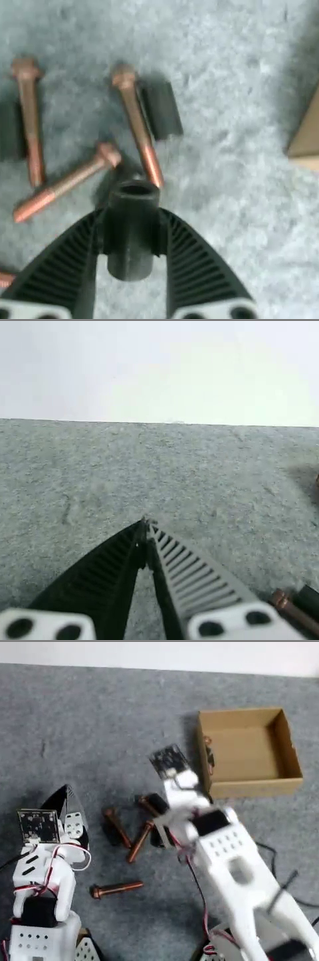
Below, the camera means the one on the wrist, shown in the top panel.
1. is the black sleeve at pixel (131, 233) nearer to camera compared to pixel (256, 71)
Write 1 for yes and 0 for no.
1
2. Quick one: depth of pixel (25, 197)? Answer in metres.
0.183m
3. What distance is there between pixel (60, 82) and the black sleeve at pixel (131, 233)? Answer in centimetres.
11.7cm
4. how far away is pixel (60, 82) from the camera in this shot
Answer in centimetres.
18.8cm
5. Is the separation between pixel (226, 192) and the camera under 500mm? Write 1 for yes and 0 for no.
1
